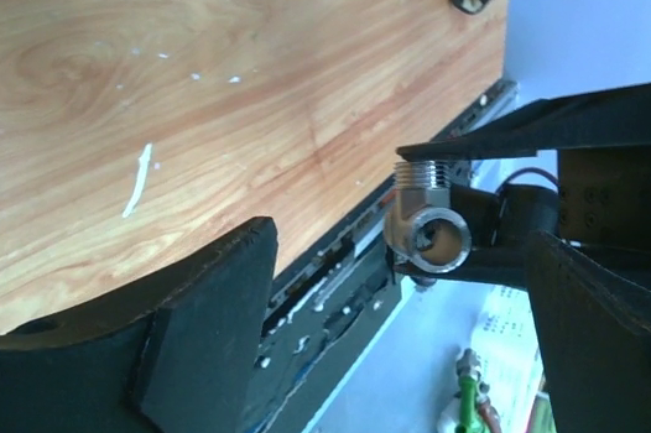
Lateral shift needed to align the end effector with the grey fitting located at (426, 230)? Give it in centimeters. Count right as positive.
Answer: 0.8
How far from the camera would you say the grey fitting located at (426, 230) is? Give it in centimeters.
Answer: 17.0
